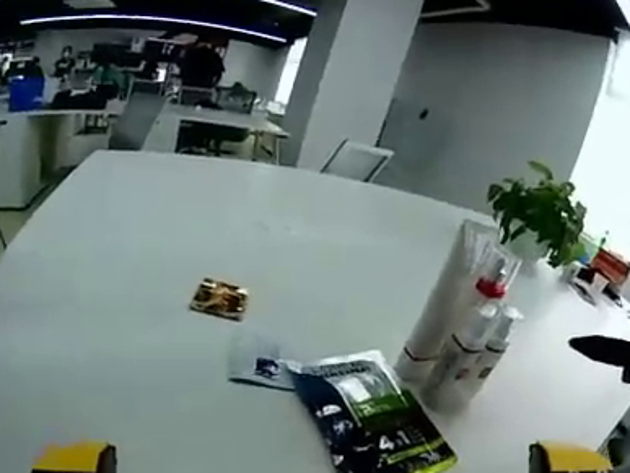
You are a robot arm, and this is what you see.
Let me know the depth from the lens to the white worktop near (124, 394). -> 0.2 m
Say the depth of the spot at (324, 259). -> 0.6 m
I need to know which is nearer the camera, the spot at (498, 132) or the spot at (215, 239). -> The spot at (215, 239)
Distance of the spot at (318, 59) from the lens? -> 2.8 m
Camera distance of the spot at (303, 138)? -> 2.9 m
